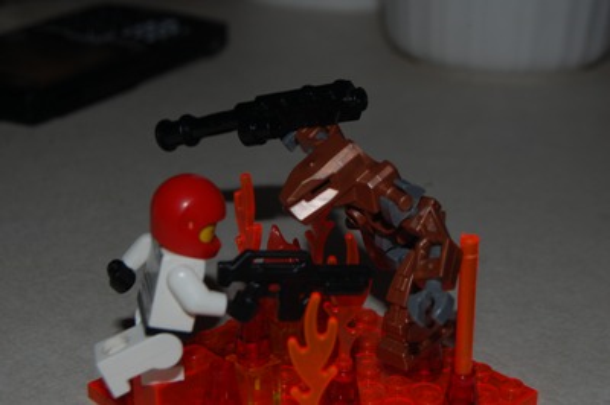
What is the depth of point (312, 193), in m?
0.212
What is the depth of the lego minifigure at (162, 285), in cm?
21.4
